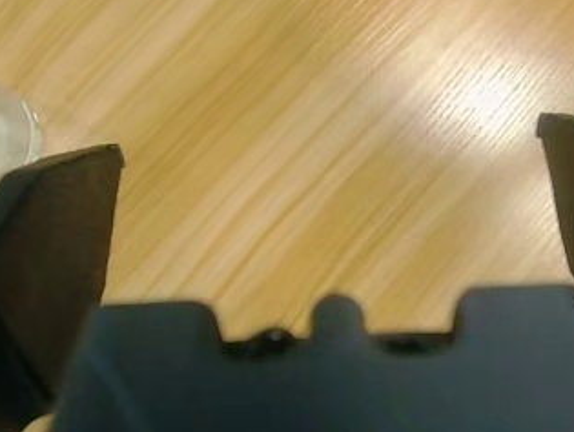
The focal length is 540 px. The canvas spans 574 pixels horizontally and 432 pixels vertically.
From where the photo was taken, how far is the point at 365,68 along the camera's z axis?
1.038ft

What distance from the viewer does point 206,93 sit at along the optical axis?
12.59 inches

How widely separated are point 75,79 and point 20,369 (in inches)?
10.65

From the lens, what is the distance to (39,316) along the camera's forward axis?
90 mm

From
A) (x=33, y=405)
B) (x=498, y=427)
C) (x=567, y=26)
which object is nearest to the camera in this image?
(x=498, y=427)

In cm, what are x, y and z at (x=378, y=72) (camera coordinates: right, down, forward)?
(5.4, -8.6, 31.6)

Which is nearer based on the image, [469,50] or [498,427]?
[498,427]

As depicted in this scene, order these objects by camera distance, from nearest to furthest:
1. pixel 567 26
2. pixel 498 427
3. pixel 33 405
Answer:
1. pixel 498 427
2. pixel 33 405
3. pixel 567 26

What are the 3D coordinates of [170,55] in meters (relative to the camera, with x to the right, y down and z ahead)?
(-0.069, -0.095, 0.320)

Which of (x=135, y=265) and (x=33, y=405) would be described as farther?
(x=135, y=265)

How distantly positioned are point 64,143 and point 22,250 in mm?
256

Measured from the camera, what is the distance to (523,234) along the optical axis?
31.3 centimetres

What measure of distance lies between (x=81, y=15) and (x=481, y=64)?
9.46 inches

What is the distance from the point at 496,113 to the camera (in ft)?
1.029

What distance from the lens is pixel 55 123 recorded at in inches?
12.70

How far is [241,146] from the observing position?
31.9 cm

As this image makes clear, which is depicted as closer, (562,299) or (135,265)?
(562,299)

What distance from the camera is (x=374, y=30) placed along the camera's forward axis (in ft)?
1.038

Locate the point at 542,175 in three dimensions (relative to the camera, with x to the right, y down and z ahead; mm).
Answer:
(152, -24, 312)

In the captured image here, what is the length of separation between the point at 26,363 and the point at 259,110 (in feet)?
0.815

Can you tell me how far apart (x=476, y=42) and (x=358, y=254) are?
0.478ft

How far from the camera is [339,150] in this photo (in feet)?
1.040
